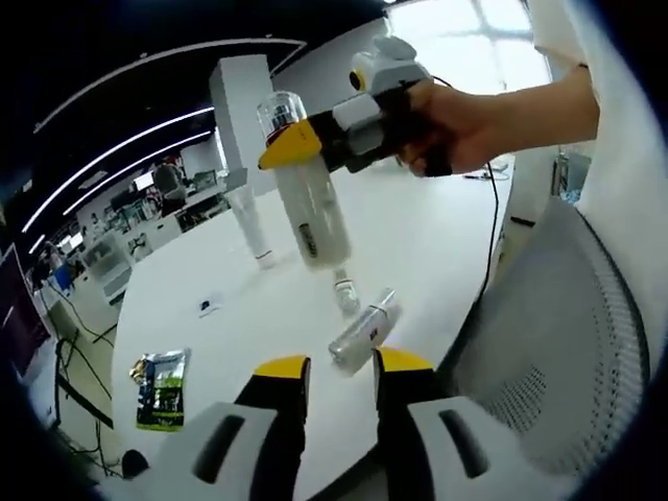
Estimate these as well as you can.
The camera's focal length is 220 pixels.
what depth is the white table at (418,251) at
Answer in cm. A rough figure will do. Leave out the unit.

42

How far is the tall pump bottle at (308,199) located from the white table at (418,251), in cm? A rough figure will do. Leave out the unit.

31

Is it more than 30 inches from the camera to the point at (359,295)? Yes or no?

No

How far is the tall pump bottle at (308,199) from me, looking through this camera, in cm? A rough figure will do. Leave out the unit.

17

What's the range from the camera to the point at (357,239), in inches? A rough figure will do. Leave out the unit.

20

